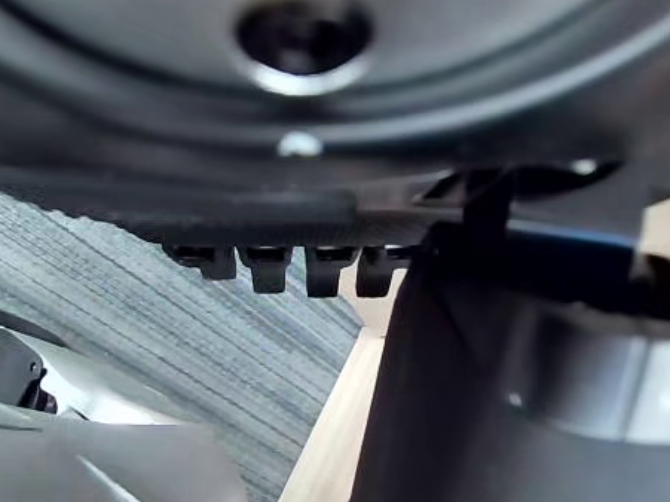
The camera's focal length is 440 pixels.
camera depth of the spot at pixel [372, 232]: 0.080 m.
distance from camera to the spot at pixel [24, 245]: 0.468 m.
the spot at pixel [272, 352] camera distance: 0.626 m.
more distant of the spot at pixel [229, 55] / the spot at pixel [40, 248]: The spot at pixel [40, 248].
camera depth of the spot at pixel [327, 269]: 0.143 m.
